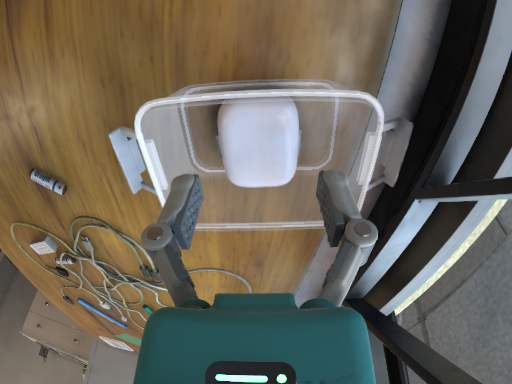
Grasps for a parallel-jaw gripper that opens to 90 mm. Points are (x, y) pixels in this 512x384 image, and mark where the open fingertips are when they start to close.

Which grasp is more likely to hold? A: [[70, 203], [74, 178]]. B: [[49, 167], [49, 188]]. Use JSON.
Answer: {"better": "B", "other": "slips"}

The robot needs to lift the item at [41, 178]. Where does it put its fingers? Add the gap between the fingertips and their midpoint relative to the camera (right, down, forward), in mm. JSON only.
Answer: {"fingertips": [[26, 165], [74, 192]], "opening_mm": 61, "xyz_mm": [-196, -13, 191]}

